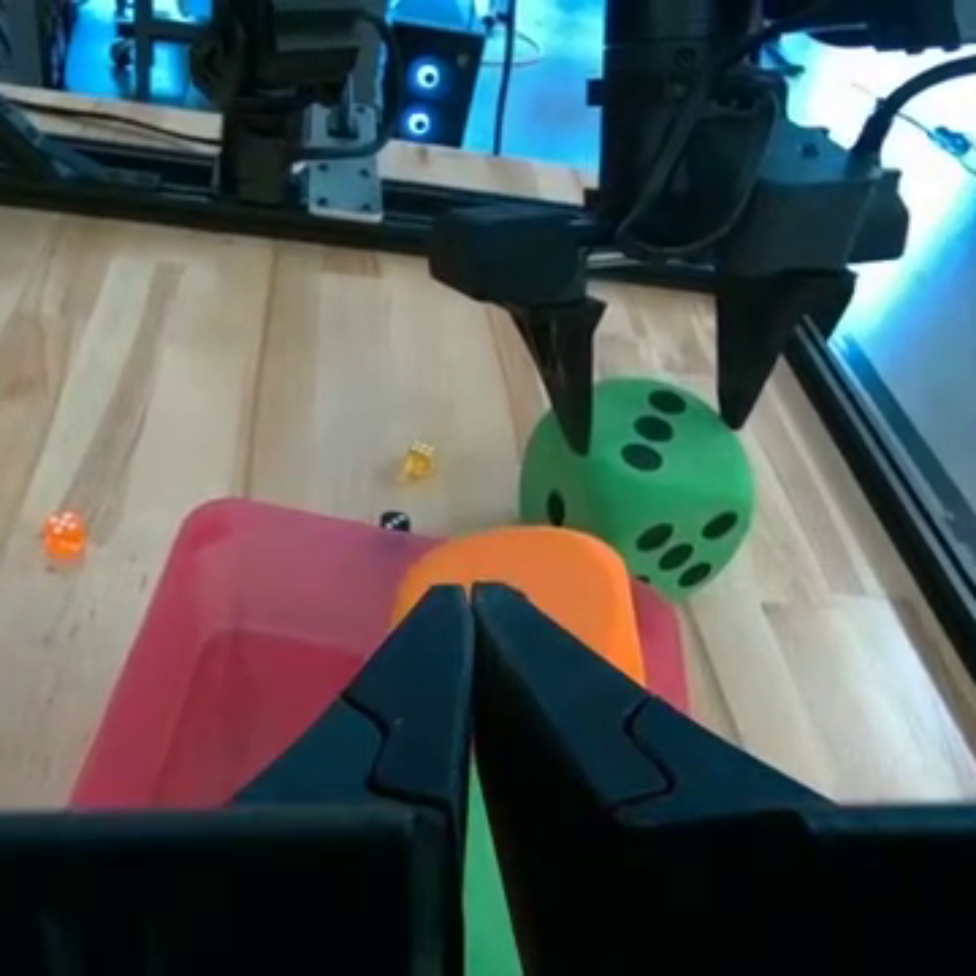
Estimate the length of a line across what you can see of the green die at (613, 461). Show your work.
Physical size ≈ 10.0 cm
Edges: (538, 423), (746, 529)
Size in pixels = √((746 − 538)² + (529 − 423)²) = 233 px
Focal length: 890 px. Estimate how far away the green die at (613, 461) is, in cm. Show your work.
Depth = focal length × physical size / size in pixels = 890 × 10.0 / 233 = 38.2 cm
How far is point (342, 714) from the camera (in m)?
0.071
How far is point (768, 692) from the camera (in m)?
0.392
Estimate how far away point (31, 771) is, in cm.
31.1
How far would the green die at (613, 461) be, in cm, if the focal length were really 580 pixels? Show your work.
Depth = focal length × physical size / size in pixels = 580 × 10.0 / 233 = 24.9 cm
